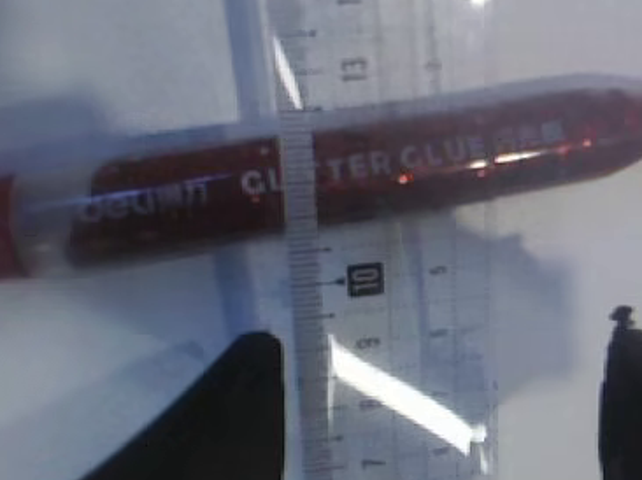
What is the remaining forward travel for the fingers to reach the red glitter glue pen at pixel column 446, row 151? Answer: 10 millimeters.
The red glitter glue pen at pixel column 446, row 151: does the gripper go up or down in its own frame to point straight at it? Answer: Up.
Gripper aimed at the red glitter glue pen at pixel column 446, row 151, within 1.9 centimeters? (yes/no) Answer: No.
